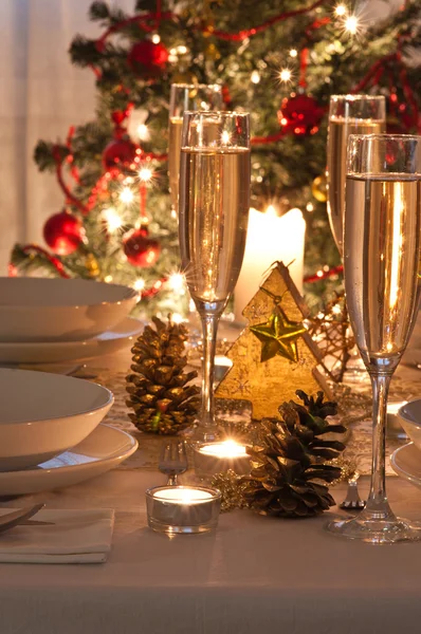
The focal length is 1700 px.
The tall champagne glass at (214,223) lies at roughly 3.8 feet from the camera.
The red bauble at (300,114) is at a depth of 7.3 feet.
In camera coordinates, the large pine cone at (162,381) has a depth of 4.0 feet.
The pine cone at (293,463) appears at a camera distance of 3.3 feet.
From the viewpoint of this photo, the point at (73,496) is 3.4 feet away.
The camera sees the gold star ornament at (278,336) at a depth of 4.0 feet.
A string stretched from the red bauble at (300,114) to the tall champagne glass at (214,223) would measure 3.6 feet.
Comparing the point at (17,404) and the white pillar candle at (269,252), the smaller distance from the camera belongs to the point at (17,404).
